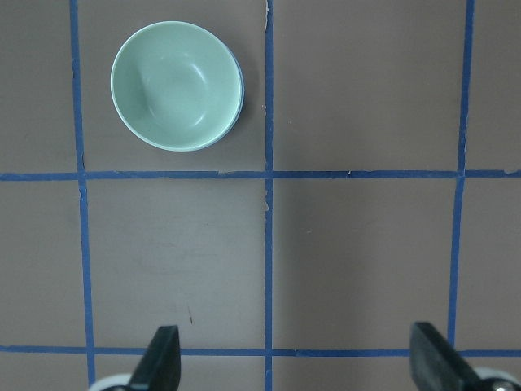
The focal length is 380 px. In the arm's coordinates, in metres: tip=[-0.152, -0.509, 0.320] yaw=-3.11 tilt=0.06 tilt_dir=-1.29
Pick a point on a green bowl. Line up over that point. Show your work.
Green bowl: pixel (175, 86)
Spot straight below the gripper: (278, 227)
Error right in the image ≈ -0.122 m
Error up in the image ≈ 0.178 m
Image right, in the arm's axes = (cos(yaw), sin(yaw)) = (cos(-3.11), sin(-3.11)) = (-1.000, -0.032)
Image up, in the arm's axes = (-sin(yaw), cos(yaw)) = (0.032, -1.000)
Move = error right · image right + error up · image up = -0.122 · (-1.000, -0.032) + 0.178 · (0.032, -1.000) = (0.128, -0.174) m
Target = tip + move = (-0.152, -0.509) + (0.128, -0.174) = (-0.024, -0.683) m
Distance to move = √(0.128² + (-0.174)²) = 0.216 m
Lined up before the move (within 0.02 m)? 0.216 ≥ 0.02, so no
